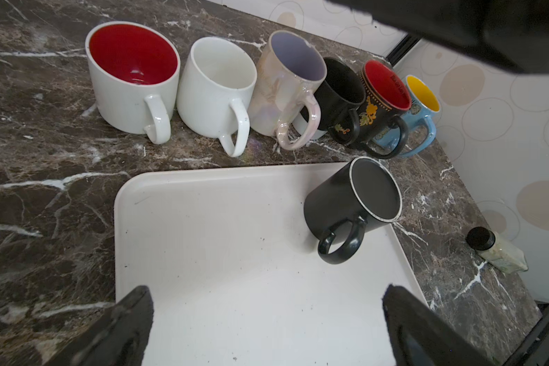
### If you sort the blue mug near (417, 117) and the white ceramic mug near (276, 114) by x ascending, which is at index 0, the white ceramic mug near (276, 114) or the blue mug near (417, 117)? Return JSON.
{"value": "the white ceramic mug"}

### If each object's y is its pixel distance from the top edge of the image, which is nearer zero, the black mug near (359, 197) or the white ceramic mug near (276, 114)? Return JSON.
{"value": "the white ceramic mug"}

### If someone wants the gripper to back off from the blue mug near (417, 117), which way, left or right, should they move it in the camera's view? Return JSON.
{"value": "left"}

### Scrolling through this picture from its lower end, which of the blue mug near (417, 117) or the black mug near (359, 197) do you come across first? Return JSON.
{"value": "the black mug"}

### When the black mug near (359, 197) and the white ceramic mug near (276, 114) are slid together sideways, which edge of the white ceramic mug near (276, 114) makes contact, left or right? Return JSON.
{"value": "right"}

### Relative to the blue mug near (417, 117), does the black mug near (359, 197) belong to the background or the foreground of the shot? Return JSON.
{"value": "the foreground"}

